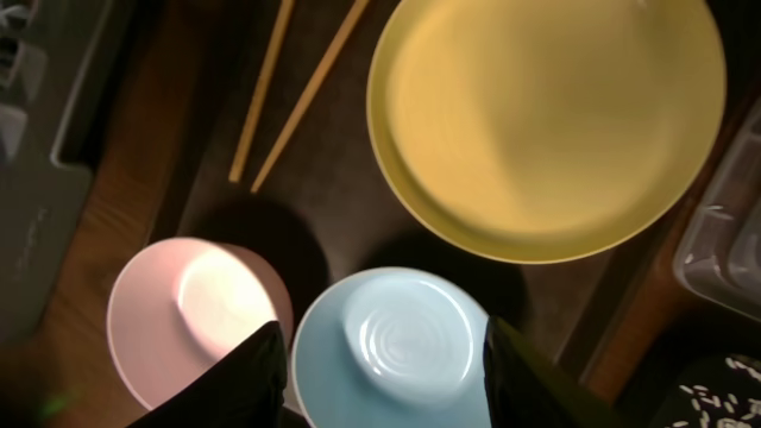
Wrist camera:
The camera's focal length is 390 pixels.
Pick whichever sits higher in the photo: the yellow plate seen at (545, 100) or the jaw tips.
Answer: the yellow plate seen at (545, 100)
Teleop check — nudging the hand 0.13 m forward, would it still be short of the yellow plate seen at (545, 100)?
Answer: yes
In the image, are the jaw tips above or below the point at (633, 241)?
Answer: below
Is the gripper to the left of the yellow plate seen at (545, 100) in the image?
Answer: yes
